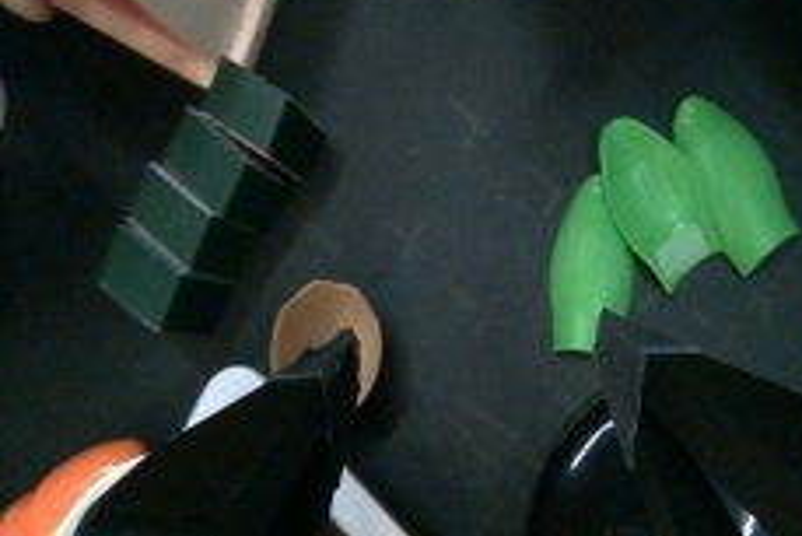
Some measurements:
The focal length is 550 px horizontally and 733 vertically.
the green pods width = 32mm
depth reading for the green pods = 213mm
